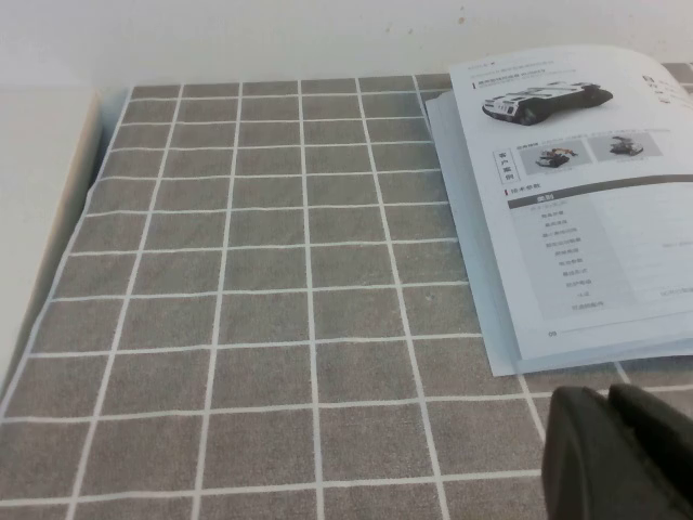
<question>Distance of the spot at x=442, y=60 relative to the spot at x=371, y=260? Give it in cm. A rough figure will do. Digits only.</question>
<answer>27</answer>
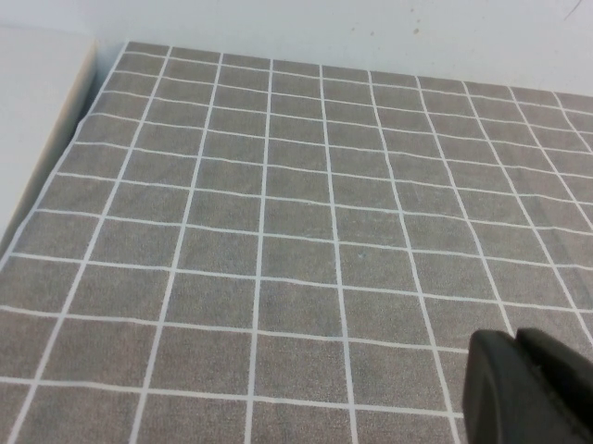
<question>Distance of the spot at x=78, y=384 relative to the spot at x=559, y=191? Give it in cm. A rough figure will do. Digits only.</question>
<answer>39</answer>
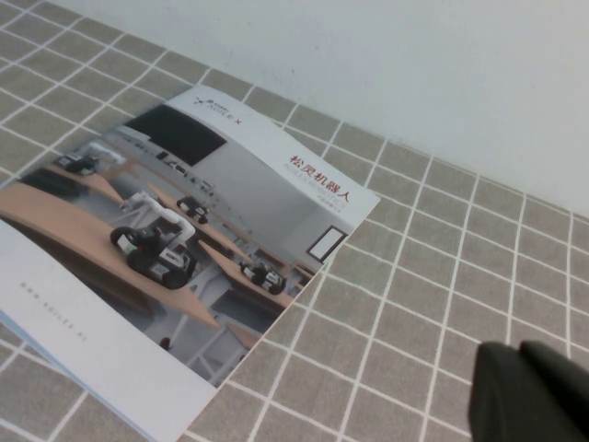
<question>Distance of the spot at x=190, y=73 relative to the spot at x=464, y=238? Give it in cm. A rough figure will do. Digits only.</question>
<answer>32</answer>
